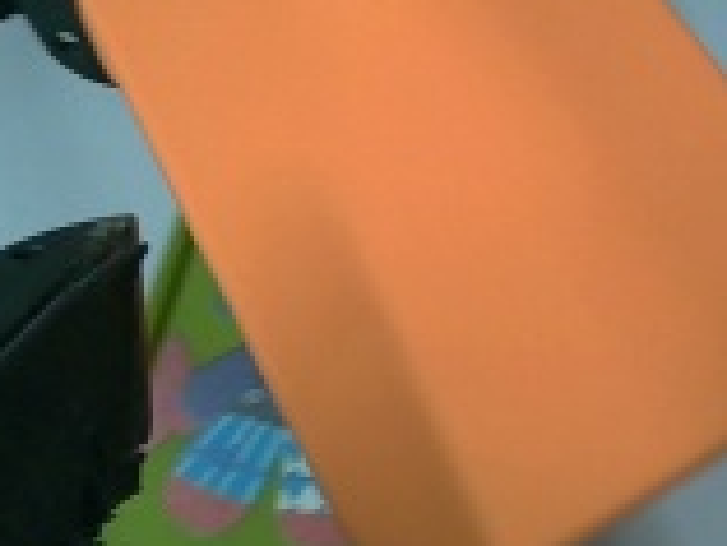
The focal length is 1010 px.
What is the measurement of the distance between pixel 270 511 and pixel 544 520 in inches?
3.36

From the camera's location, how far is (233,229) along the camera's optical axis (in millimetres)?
138

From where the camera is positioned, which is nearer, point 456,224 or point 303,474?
point 456,224

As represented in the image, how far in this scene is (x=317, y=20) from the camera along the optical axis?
0.484 feet

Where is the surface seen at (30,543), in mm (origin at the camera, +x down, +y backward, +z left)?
(19, -78, 24)

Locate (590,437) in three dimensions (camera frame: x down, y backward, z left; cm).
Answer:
(2.0, -12.5, -2.8)

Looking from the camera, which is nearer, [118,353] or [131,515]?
[118,353]

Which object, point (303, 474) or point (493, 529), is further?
point (303, 474)

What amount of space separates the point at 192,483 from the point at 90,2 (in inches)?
3.79

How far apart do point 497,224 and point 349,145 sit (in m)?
0.024

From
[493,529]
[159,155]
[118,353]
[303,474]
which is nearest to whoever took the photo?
[118,353]

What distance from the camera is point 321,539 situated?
0.193 metres

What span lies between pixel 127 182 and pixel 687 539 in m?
0.155

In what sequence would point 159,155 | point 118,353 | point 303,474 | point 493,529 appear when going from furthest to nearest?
point 303,474 → point 159,155 → point 493,529 → point 118,353

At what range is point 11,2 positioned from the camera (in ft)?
0.527

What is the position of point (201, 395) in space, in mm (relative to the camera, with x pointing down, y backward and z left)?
(24, -212, 32)

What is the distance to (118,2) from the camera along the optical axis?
5.93 inches

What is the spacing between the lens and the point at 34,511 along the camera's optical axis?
0.079 m

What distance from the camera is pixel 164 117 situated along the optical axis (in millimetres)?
144

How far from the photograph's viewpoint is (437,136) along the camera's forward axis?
14.0 centimetres

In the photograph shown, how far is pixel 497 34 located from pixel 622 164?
0.090 ft

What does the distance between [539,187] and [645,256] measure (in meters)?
0.017

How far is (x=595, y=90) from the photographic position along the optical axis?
14.1cm
